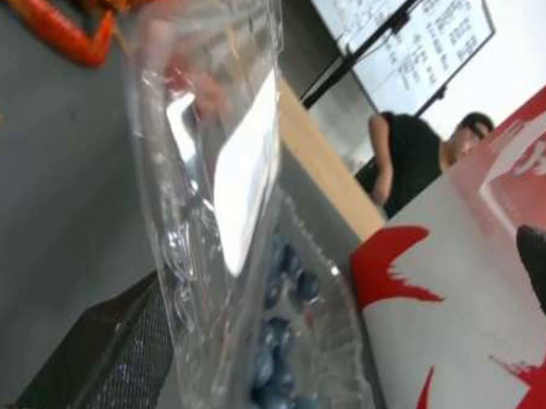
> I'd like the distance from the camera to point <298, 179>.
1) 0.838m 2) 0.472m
2
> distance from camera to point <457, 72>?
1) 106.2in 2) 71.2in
1
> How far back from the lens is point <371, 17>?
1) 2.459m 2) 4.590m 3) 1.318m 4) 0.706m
1
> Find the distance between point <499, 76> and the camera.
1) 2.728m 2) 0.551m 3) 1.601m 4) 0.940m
1
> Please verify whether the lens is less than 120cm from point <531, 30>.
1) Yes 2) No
2
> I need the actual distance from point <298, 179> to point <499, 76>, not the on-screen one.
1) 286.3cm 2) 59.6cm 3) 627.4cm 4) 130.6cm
1
